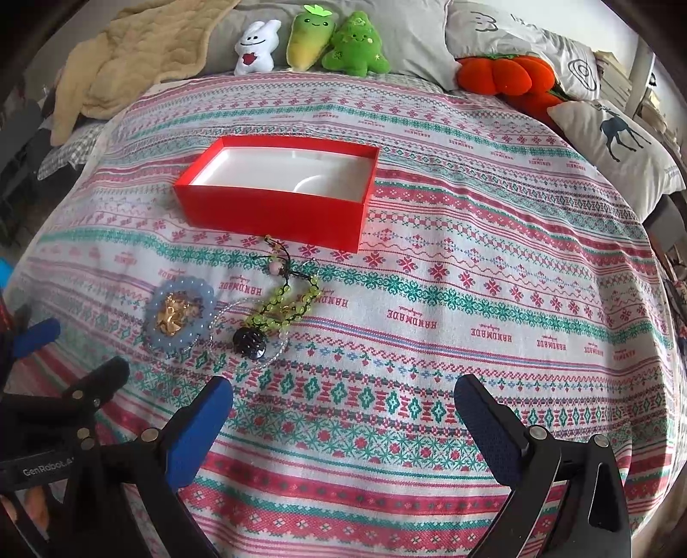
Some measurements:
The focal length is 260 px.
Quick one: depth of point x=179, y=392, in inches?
5.9 in.

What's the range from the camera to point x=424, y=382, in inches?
It's 7.0 in away.

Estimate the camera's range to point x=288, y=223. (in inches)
That's 8.3 in.

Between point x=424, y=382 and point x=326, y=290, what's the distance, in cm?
My estimate is 10.0 cm.

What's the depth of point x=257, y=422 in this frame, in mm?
It's 149 mm away.

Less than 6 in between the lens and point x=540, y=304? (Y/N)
N

